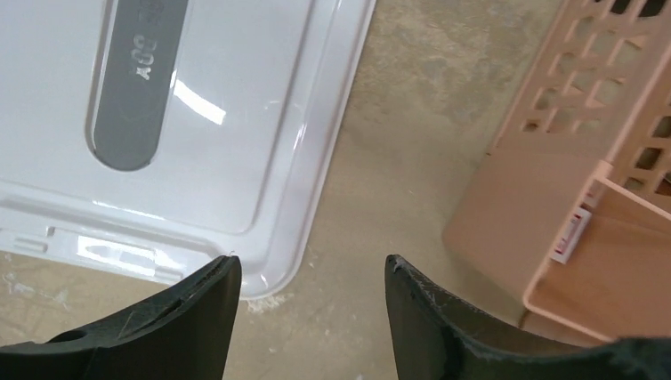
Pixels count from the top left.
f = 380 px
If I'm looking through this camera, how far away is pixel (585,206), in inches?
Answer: 9.5 inches
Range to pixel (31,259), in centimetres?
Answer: 21.6 centimetres
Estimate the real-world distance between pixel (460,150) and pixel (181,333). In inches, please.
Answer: 7.8 inches
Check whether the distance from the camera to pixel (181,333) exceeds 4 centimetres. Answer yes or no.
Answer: Yes
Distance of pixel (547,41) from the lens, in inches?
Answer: 9.1 inches
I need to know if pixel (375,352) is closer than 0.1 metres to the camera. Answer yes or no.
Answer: No
